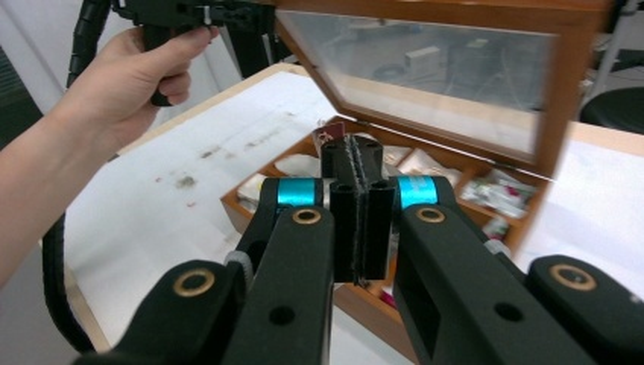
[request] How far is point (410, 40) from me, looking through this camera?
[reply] Estimated at 23.0 centimeters.
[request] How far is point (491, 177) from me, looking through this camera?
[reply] Estimated at 31.9 centimeters.
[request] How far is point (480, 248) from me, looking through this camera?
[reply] Estimated at 6.4 centimeters.
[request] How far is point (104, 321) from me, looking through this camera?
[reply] Estimated at 31.7 centimeters.
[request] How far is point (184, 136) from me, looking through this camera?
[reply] Estimated at 56.8 centimeters.
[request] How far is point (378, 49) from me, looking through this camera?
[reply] Estimated at 26.1 centimeters.
